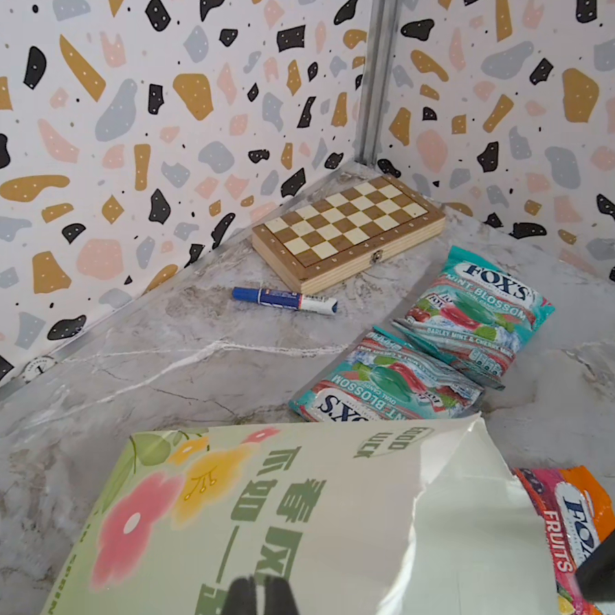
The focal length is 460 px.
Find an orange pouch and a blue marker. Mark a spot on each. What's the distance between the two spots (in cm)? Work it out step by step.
Orange pouch: pixel (570, 500), depth ≈ 39.6 cm
Blue marker: pixel (263, 297), depth ≈ 56.4 cm
Difference in the image plane ≈ 32.0 cm
Depth difference = 56.4 − 39.6 = 16.8 cm
Straight-line distance = √(difference in the image plane² + depth difference²) = √(32.0² + 16.8²) = 36.1 cm
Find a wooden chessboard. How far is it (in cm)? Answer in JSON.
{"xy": [323, 242], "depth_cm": 60.0}
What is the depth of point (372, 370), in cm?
47.7
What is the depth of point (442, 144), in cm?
72.0
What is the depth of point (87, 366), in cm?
51.9
